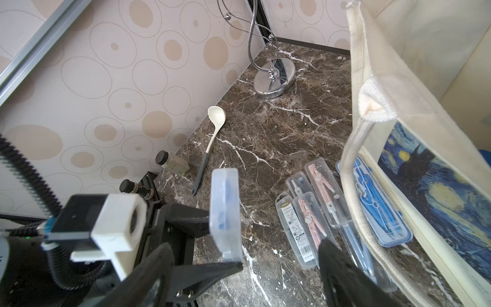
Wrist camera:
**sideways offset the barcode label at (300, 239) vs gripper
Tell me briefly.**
From here, 4.3 inches right.

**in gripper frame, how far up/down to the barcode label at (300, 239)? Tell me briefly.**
Move the gripper 8.1 inches down.

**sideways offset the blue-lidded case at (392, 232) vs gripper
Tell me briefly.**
From here, 9.5 inches right.

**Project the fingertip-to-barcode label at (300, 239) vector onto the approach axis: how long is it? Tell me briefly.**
Still 6.6 inches.

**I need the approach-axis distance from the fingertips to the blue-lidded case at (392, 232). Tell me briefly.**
The blue-lidded case at (392, 232): 5.3 inches.

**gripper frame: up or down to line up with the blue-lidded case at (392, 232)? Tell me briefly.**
It's down in the gripper's frame.

